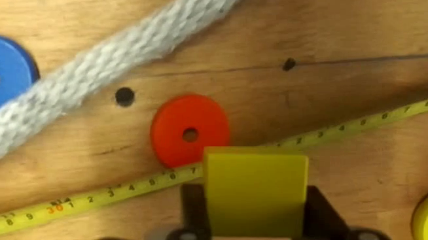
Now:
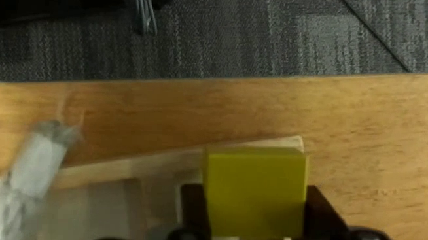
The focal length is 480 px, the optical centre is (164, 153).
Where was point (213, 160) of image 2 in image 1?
moved
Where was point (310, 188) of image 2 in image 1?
on the gripper
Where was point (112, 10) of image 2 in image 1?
out of view
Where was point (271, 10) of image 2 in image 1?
out of view
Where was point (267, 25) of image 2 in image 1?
out of view
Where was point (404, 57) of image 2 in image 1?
out of view
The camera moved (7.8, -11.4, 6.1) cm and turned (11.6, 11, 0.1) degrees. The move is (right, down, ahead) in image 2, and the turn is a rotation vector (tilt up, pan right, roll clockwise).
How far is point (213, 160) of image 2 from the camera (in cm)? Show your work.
Match in image 1: it moved, so can't triangulate
Estimated depth ~ 14.8 cm
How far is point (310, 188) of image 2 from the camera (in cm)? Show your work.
Match in image 1: it moves with the camera, so can't triangulate
Estimated depth ~ 16.4 cm
